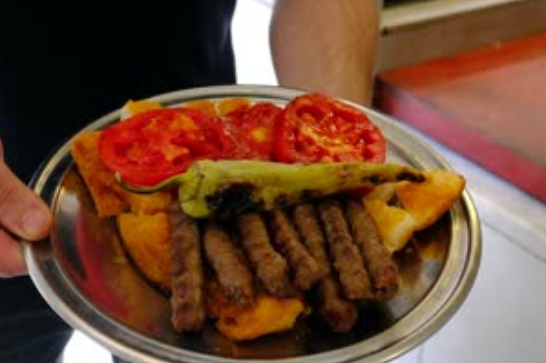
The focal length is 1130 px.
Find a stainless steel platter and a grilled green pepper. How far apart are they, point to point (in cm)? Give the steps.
Stainless steel platter: pixel (210, 356), depth ≈ 64.1 cm
Grilled green pepper: pixel (271, 183), depth ≈ 70.6 cm
Gap in the image plane ≈ 10.5 cm
Depth gap = 70.6 − 64.1 = 6.5 cm
Distance = √(gap in the image plane² + depth gap²) = √(10.5² + 6.5²) = 12.3 cm
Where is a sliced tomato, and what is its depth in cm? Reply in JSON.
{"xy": [157, 145], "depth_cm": 73.0}
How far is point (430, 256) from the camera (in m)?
0.720
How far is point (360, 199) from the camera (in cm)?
74.2
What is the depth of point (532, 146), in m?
0.978
